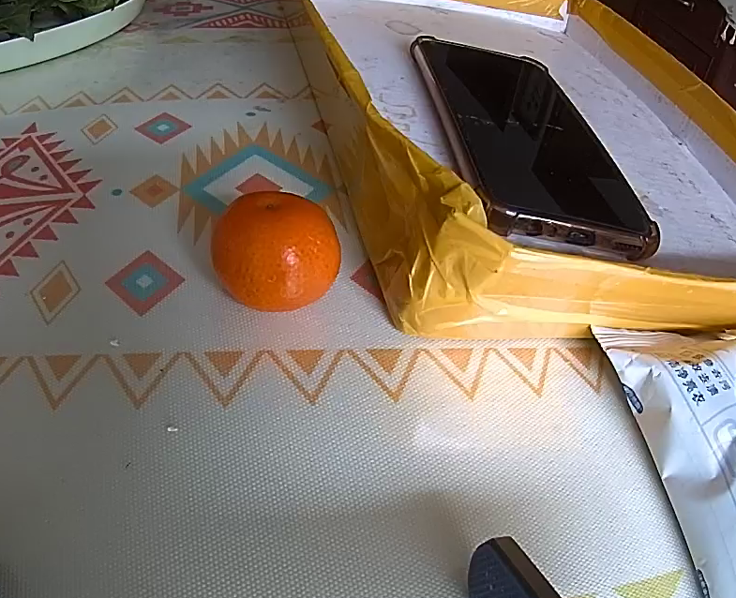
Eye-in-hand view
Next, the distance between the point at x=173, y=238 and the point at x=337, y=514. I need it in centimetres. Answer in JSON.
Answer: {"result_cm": 9.8}
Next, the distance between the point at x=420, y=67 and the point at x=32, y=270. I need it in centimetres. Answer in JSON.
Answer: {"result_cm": 20.5}
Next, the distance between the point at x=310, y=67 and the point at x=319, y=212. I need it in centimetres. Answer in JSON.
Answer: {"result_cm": 12.9}
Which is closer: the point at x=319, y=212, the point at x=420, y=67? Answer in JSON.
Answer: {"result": "point at x=319, y=212"}
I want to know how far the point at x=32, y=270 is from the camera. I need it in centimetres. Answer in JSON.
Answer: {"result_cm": 15.1}
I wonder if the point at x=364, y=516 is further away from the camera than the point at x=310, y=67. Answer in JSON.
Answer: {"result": false}
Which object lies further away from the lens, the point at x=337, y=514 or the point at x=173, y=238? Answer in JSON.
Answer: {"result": "point at x=173, y=238"}
